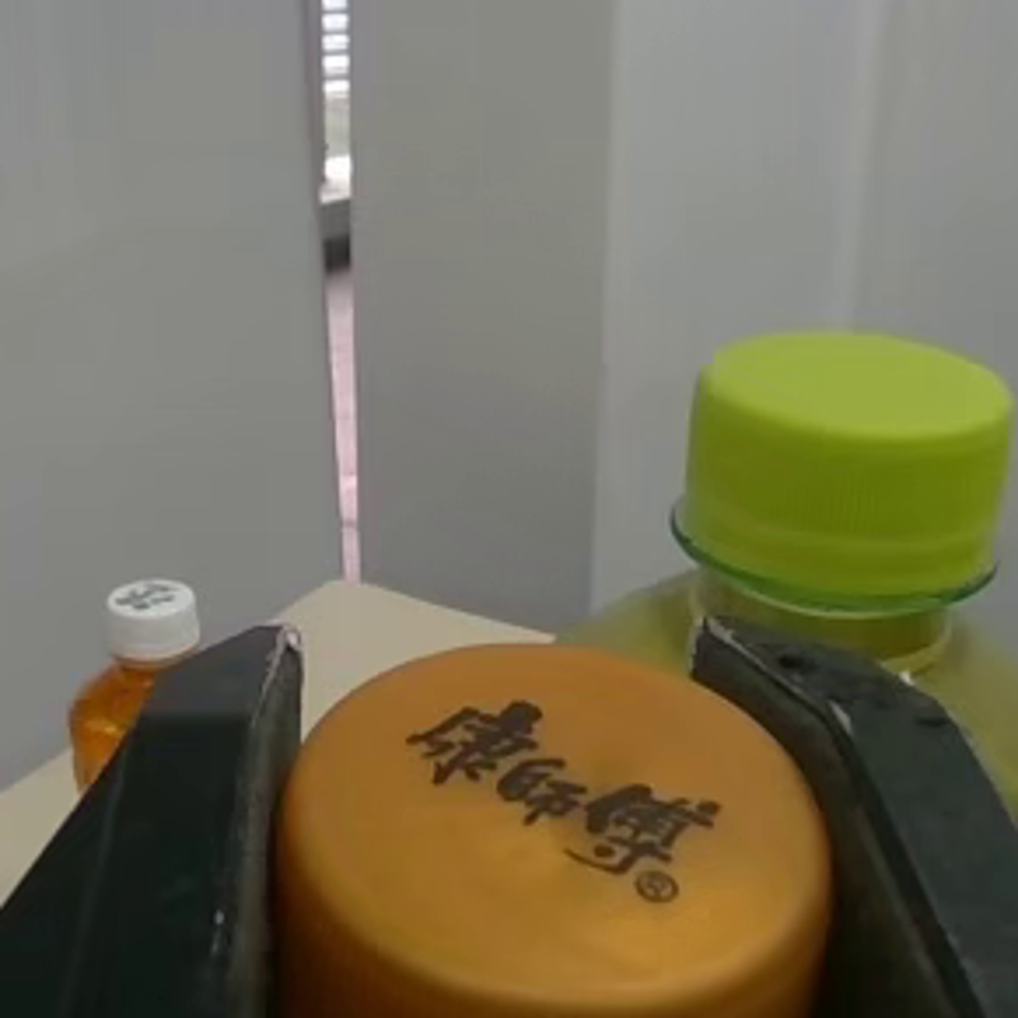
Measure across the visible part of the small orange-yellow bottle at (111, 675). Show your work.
Actual size ≈ 5.4 cm
Edge pixels: (70, 730), (180, 585)
Apparent size = sqrt((180 - 70)^2 + (730 - 585)^2) = 182 px
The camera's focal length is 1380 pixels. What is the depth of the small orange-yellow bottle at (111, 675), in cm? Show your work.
Depth = focal length * actual size / apparent size = 1380 * 5.4 / 182 = 40.9 cm
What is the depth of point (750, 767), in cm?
7.6
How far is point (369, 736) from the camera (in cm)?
7.8
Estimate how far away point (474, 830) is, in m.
0.072
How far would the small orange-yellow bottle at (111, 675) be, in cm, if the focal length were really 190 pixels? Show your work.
Depth = focal length * actual size / apparent size = 190 * 5.4 / 182 = 5.6 cm
